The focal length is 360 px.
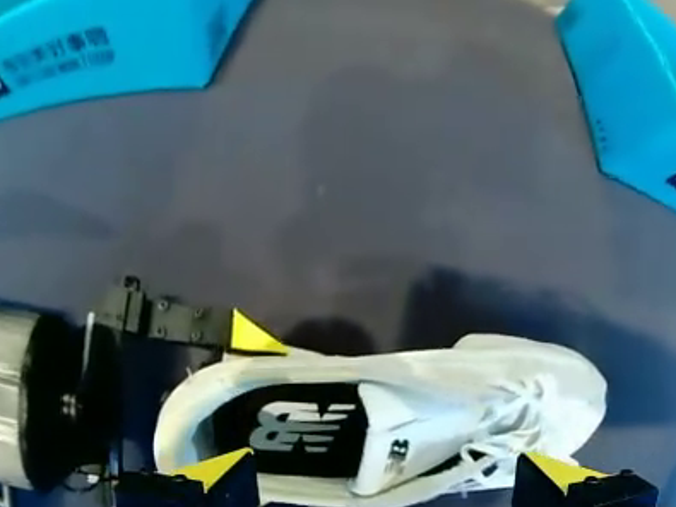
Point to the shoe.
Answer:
[382, 417]

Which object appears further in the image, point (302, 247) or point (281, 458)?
point (302, 247)

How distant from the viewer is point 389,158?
0.935ft

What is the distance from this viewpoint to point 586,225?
11.69 inches

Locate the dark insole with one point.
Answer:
(284, 423)

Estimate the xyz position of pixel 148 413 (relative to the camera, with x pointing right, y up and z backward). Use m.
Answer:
(-0.138, -0.103, -0.210)

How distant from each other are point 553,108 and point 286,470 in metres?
0.433

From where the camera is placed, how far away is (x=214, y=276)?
0.243m

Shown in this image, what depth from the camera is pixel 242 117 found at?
282 mm

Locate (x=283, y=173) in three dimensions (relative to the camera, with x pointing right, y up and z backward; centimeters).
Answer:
(-4.2, 6.2, -27.0)

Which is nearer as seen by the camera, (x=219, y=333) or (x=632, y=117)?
(x=219, y=333)

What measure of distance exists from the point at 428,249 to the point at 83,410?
0.807 ft

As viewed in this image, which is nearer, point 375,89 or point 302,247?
point 302,247

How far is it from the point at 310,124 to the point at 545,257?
9.03 inches

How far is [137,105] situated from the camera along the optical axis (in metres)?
0.278

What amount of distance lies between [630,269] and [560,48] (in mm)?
330

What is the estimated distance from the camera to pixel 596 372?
0.199m

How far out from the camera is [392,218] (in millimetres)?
270

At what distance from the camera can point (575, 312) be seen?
268 mm
